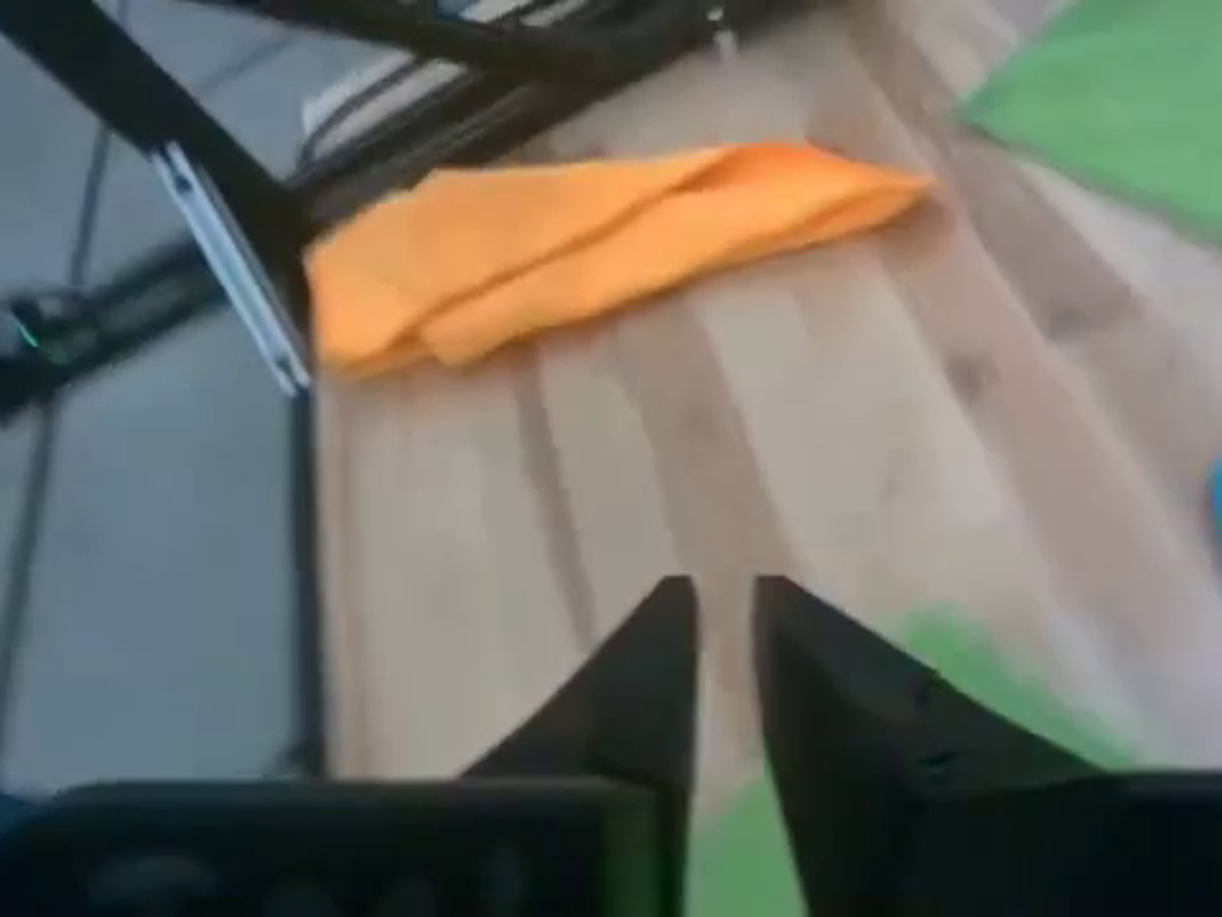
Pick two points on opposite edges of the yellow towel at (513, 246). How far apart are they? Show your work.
Actual size ≈ 28.7 cm
Opposite edges: (314, 314), (806, 147)
Size in the image = √((806 - 314)² + (314 - 147)²) = 520 px
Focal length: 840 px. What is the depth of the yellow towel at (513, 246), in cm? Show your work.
Depth = focal length × actual size / size in the image = 840 × 28.7 / 520 = 46.4 cm
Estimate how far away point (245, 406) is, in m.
0.576
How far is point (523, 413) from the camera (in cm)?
43.2
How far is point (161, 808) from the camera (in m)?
0.035
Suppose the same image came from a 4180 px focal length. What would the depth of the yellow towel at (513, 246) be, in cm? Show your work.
Depth = focal length × actual size / size in the image = 4180 × 28.7 / 520 = 230.7 cm
